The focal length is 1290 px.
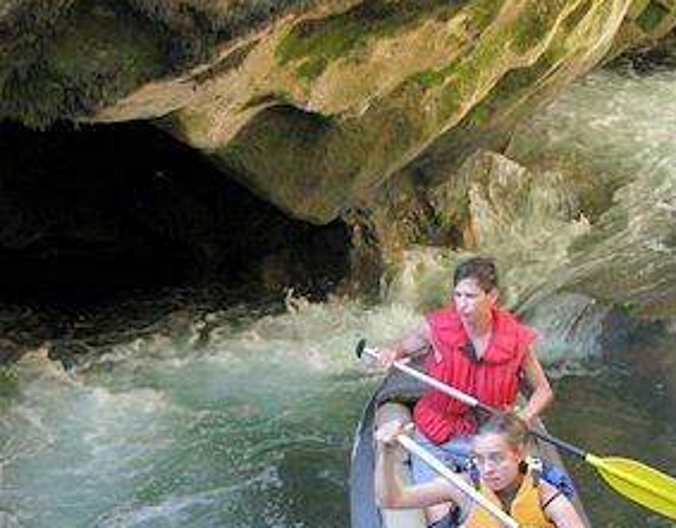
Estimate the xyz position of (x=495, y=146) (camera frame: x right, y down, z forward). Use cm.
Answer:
(123, -91, 999)

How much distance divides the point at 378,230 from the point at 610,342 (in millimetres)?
2292

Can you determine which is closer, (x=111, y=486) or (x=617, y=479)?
(x=617, y=479)

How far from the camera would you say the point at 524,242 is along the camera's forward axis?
9.71m

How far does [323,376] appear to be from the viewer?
802 cm

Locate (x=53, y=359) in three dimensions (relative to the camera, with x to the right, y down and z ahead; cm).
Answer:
(-181, 62, 838)

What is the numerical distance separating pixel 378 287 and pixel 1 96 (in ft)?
12.0

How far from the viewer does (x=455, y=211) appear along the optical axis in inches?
383

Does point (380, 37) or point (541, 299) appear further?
point (541, 299)

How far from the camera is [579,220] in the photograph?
9.83 metres

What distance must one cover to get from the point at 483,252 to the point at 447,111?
1.95m

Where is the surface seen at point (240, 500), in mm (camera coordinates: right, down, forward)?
(-486, 1176, 6394)

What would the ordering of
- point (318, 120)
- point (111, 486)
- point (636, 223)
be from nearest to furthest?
point (111, 486), point (318, 120), point (636, 223)

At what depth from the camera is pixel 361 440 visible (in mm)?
6112

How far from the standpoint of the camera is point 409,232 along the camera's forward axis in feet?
31.2

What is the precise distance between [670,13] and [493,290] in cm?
544

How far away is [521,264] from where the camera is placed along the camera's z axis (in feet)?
30.6

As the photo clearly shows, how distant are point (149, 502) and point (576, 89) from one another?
684cm

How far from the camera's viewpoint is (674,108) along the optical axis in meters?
11.2

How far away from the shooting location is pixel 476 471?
498cm

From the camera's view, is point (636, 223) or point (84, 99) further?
point (636, 223)

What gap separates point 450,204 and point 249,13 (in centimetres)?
403

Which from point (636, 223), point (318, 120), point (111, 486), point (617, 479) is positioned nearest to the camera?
point (617, 479)
